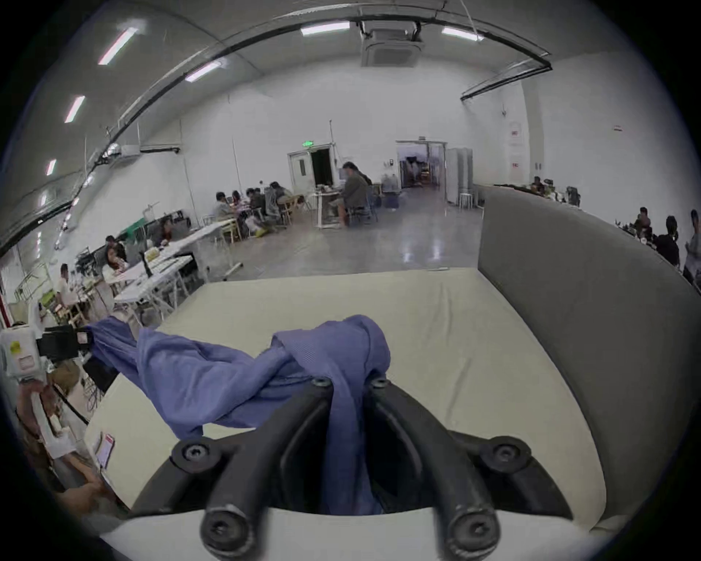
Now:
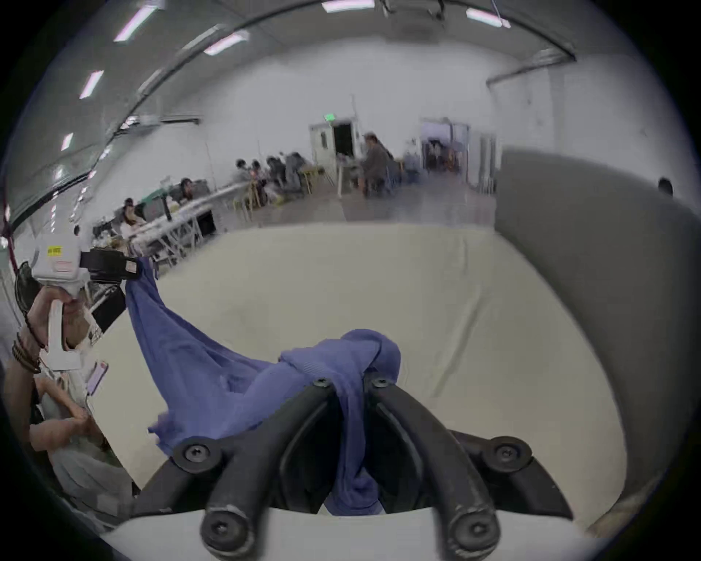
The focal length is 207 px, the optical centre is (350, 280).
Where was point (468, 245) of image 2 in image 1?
[453, 297]
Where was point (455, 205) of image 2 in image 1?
[436, 226]
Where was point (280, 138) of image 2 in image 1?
[260, 167]
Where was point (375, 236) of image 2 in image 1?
[358, 294]
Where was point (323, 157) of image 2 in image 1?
[302, 184]
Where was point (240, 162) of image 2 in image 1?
[220, 195]
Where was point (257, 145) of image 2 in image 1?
[236, 174]
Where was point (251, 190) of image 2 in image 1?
[231, 224]
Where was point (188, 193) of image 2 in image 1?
[168, 233]
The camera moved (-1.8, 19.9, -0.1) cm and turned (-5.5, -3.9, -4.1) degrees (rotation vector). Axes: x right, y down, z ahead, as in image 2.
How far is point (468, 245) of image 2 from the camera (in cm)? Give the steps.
In image 1: (453, 297)
Lens distortion: too large to triangulate
Depth ≈ 88.4 cm
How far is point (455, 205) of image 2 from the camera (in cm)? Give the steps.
In image 1: (436, 226)
Lens distortion: too large to triangulate
Depth ≈ 364.4 cm
